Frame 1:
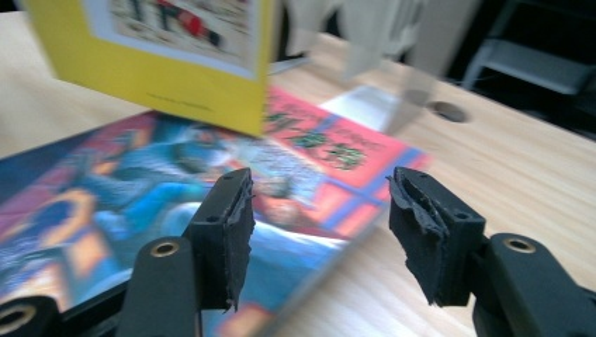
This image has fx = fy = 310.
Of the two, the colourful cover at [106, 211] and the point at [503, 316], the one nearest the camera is the point at [503, 316].
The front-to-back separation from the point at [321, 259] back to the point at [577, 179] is 7 in.
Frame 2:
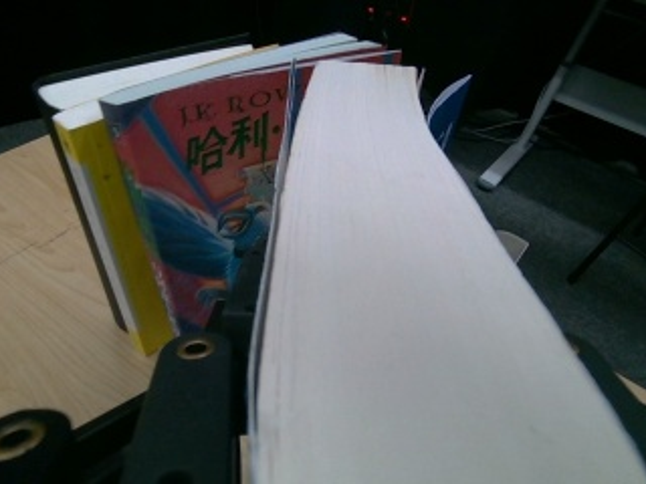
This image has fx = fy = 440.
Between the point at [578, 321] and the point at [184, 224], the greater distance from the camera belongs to the point at [578, 321].
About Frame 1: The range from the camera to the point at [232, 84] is 7 in.
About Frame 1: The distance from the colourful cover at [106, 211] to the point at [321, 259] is 4 in.
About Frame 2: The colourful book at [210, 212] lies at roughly 10 in from the camera.
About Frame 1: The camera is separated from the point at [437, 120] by 14 in.
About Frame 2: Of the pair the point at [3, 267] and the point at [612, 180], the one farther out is the point at [612, 180].
